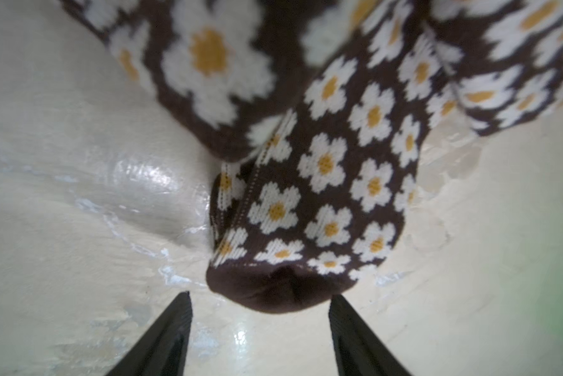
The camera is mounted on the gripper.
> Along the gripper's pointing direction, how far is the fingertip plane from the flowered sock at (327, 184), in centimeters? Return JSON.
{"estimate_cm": 1.2}
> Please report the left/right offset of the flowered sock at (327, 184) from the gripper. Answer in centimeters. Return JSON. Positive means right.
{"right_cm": 2.3}
